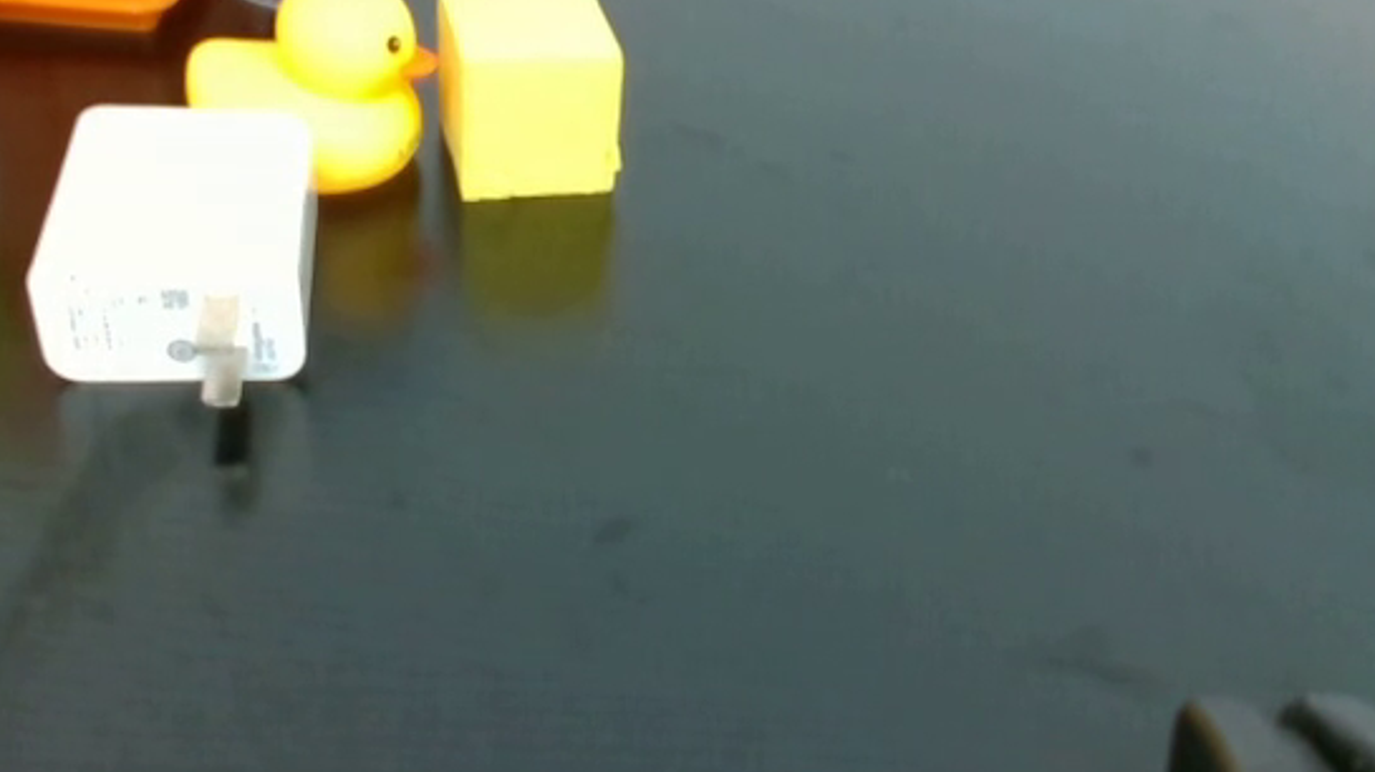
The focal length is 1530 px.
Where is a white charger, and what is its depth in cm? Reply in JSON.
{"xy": [167, 276], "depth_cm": 29.4}
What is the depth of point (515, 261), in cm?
35.6
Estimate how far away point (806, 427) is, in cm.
32.8
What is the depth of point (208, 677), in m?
0.26
